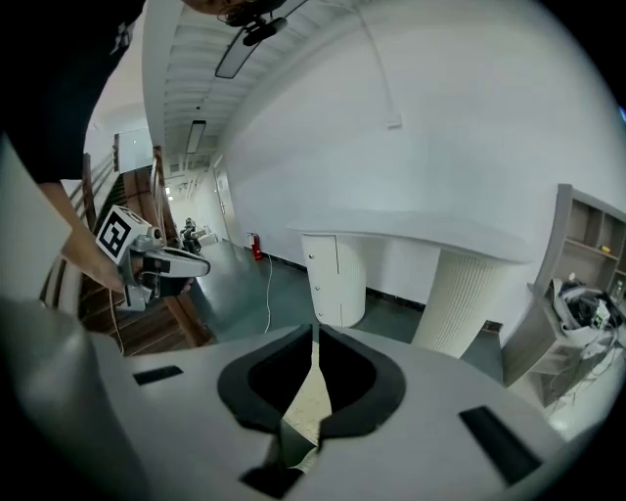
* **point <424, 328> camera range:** 552 mm
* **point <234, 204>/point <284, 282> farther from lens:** point <234, 204>
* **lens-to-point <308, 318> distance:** 1132 mm
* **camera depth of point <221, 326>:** 1127 mm
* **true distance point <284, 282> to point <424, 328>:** 1424 mm
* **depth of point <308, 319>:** 1127 mm
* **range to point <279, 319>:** 1164 mm
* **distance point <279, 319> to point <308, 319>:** 254 mm
